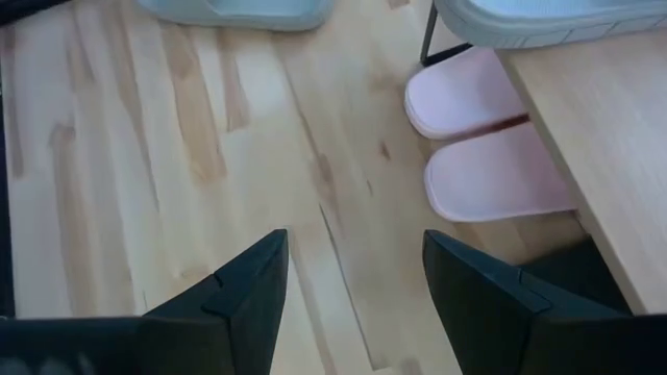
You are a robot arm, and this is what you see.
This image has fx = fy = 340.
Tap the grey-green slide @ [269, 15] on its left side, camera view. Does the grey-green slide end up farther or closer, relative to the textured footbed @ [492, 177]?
closer
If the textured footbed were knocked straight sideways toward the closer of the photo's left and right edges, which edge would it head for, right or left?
right
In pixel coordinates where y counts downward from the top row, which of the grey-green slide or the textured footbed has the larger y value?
the textured footbed
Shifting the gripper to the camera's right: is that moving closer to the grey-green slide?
no
